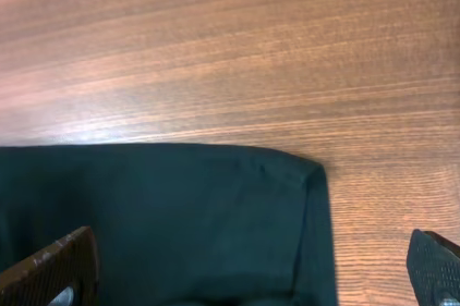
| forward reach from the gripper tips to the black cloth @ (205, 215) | 0.170 m |
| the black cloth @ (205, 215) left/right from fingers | left 0.049 m |
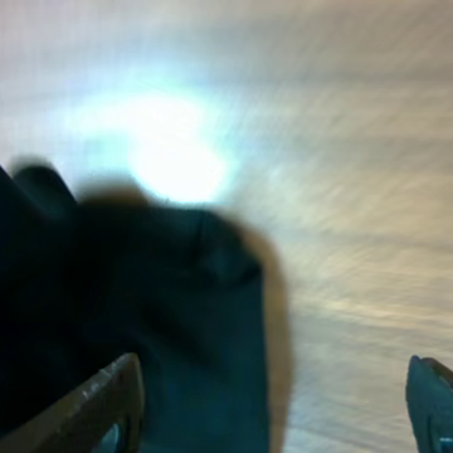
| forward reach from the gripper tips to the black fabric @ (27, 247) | 0.159 m |
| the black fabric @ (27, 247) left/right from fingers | left 0.167 m |
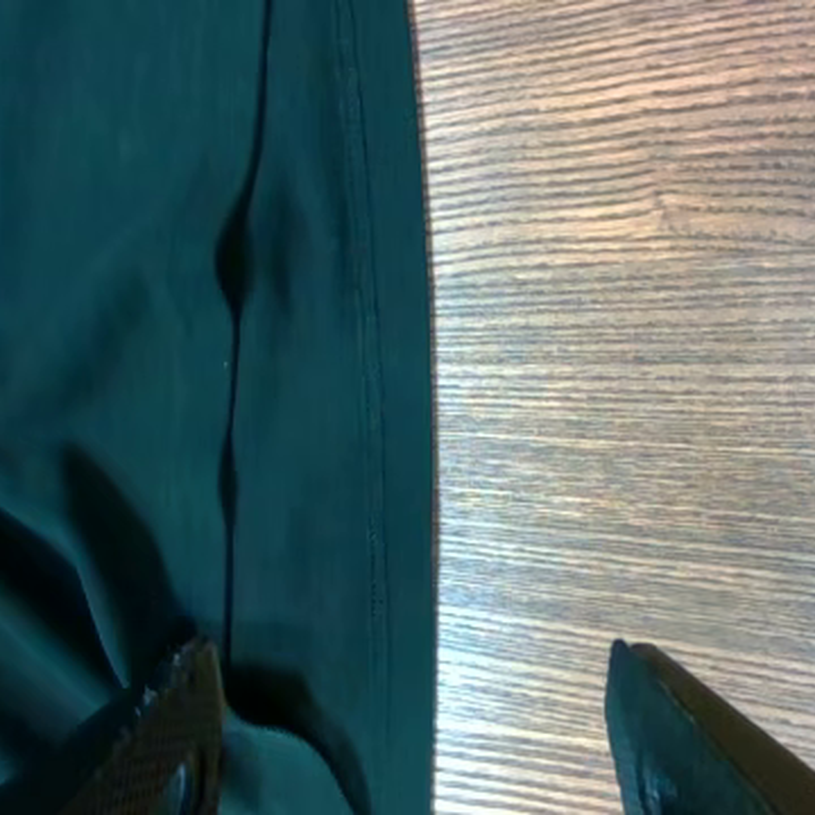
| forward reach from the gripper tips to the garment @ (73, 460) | 0.127 m |
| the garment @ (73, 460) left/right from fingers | left 0.112 m |
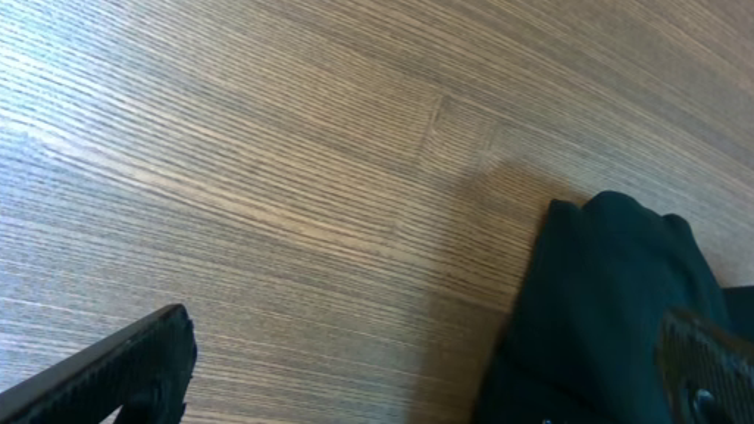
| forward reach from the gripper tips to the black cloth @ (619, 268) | 0.126 m |
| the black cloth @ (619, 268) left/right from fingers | right 0.100 m |
